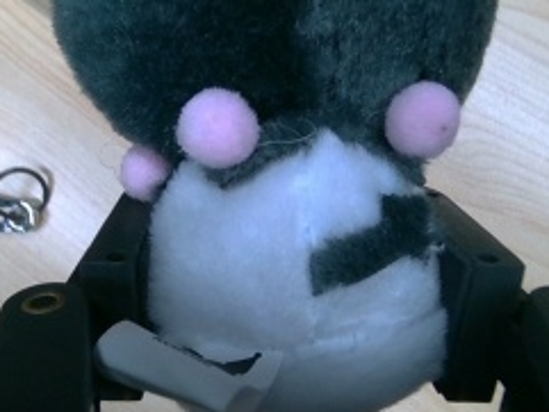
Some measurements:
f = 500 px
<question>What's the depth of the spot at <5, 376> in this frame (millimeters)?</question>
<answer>That's 55 mm.</answer>
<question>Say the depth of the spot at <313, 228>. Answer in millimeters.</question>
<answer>It's roughly 69 mm from the lens.</answer>
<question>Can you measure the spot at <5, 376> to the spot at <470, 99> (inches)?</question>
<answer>The distance is about 10.0 in.</answer>
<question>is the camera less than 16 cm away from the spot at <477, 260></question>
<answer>yes</answer>
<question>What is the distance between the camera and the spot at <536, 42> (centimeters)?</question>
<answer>Close to 25.9 cm.</answer>
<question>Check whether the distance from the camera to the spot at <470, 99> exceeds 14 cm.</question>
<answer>yes</answer>
